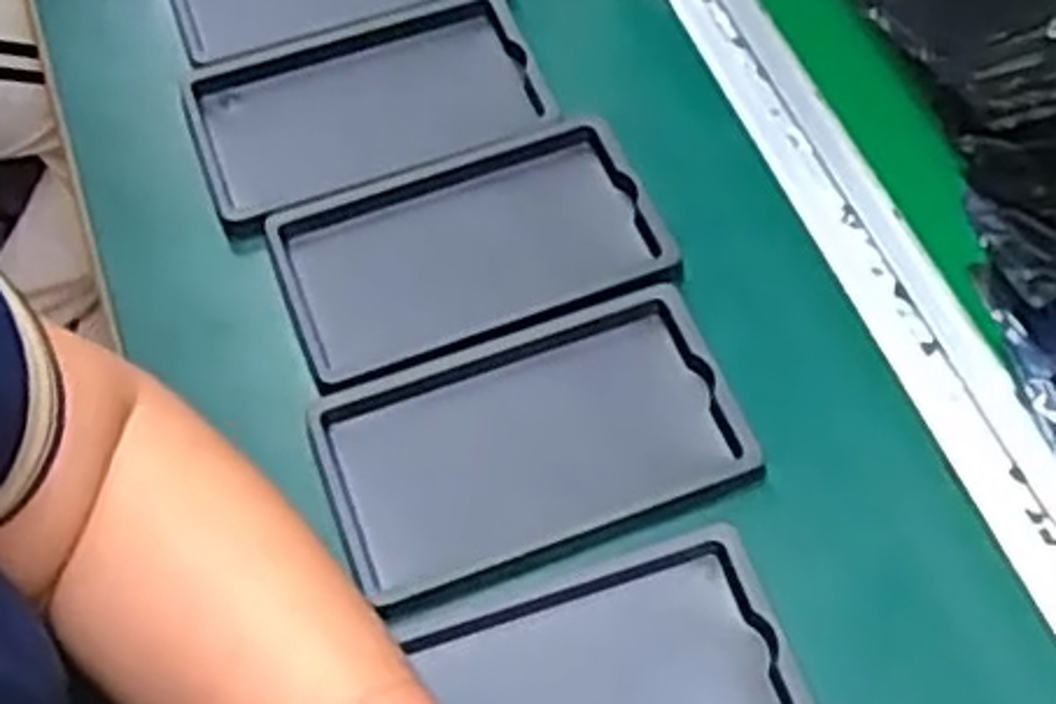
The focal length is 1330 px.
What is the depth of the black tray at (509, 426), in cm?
52.2
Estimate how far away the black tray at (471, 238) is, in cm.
57.2
